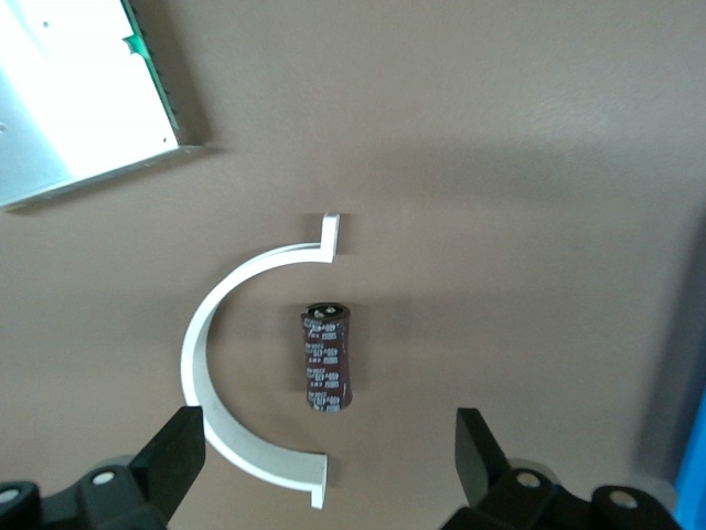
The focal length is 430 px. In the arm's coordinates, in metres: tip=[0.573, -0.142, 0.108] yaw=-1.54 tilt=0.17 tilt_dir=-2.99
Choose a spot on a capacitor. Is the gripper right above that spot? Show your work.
Capacitor: pixel (328, 356)
Going straight down, the gripper lands at: (335, 339)
Offset right in the picture: about -0.004 m
Offset up in the picture: about -0.011 m
Picture right, in the arm's axes = (cos(yaw), sin(yaw)) = (cos(-1.54), sin(-1.54)) = (0.031, -1.000)
Picture up, in the arm's axes = (-sin(yaw), cos(yaw)) = (1.000, 0.031)
Move = offset right * picture right + offset up * picture up = -0.004 * (0.031, -1.000) + (-0.011) * (1.000, 0.031) = (-0.011, 0.004) m
Goal = tip + move = (0.573, -0.142) + (-0.011, 0.004) = (0.562, -0.138) m
Length of the move = sqrt((-0.011)^2 + 0.004^2) = 0.012 m
Lined up (within 0.02 m)? 0.012 < 0.02, so yes
